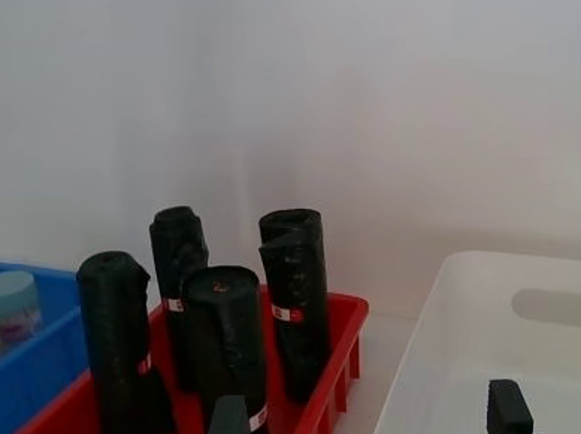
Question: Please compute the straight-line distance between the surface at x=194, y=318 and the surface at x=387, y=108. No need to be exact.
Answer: 29 centimeters.

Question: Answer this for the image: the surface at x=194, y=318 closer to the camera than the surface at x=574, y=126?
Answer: Yes.

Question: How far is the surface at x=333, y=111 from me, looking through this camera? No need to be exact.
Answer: 56 centimeters.

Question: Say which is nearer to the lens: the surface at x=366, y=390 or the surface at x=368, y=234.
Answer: The surface at x=366, y=390.

